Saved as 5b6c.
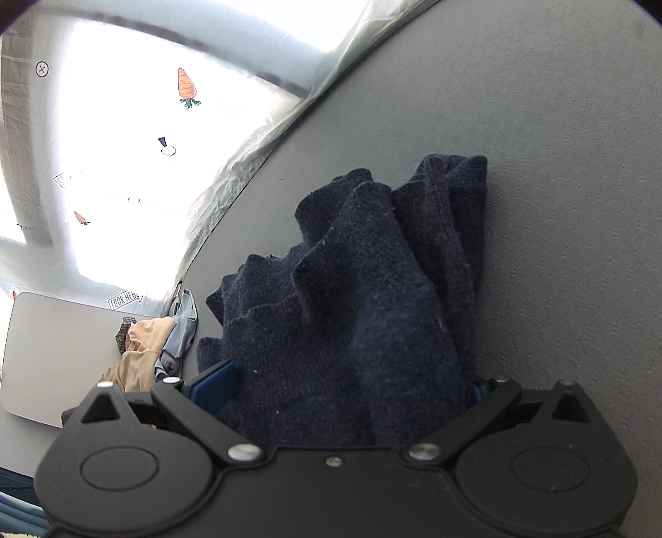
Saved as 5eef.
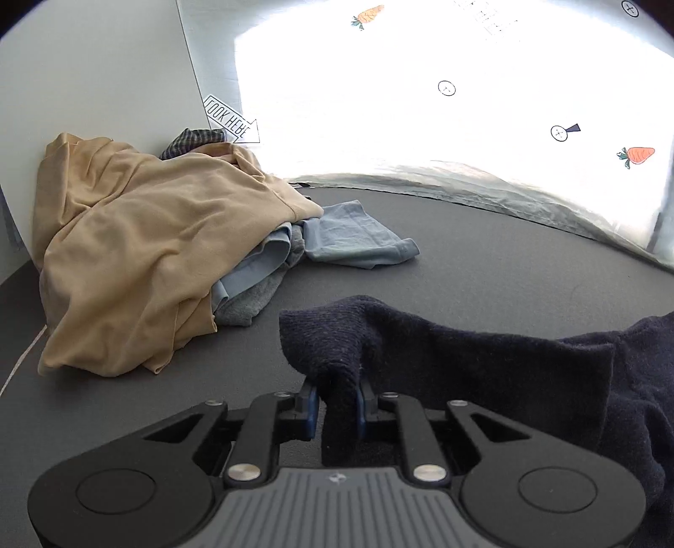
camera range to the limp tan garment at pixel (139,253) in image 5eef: 250 millimeters
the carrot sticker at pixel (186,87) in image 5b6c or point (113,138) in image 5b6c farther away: Point (113,138) in image 5b6c
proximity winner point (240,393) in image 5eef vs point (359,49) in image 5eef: Point (240,393) in image 5eef
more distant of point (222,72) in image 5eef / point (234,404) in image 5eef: Point (222,72) in image 5eef
